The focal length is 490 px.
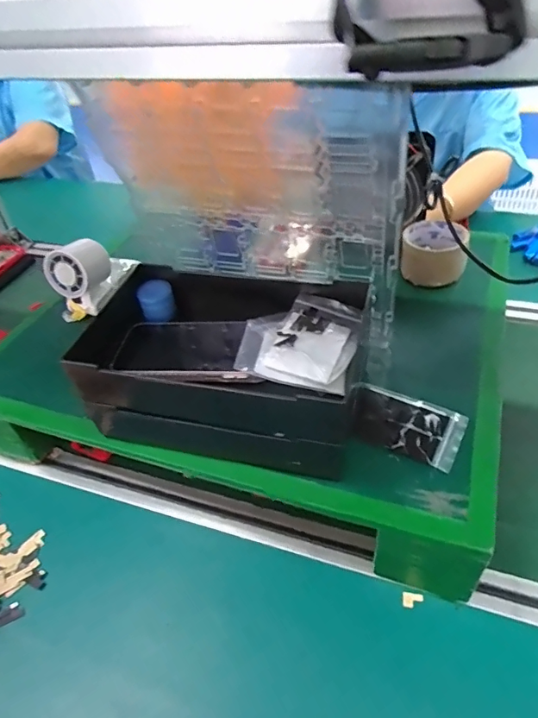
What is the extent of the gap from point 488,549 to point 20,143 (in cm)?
141.9

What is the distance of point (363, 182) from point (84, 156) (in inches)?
55.96

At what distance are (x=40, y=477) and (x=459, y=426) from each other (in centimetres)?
49.9

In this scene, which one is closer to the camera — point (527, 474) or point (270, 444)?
point (270, 444)

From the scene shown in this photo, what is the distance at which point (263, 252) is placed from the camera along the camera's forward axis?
0.489 meters

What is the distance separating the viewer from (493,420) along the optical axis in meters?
0.481

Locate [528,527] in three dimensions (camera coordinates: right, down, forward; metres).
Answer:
(0.273, 0.177, 0.516)

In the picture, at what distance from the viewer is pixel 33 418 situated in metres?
0.538

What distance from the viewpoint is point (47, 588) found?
51.3cm

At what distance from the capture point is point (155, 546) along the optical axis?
53.8cm

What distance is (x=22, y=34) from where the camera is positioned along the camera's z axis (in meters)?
0.278

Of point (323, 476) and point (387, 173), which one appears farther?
point (323, 476)

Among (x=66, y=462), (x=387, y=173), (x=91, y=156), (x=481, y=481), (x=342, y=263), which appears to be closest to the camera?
(x=387, y=173)

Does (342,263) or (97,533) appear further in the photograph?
(97,533)

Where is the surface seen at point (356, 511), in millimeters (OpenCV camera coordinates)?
(76, 132, 424)

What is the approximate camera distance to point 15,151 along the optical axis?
1.288 metres

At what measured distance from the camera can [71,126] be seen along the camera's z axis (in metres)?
1.379

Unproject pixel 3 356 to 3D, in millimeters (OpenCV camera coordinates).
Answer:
(-339, -3, 626)

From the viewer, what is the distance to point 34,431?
552mm

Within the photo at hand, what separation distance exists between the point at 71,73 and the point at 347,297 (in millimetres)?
322

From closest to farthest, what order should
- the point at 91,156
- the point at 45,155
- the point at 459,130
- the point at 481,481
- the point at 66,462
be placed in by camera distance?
1. the point at 481,481
2. the point at 66,462
3. the point at 459,130
4. the point at 45,155
5. the point at 91,156

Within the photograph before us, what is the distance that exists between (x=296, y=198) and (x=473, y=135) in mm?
668

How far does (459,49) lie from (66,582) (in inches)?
22.15
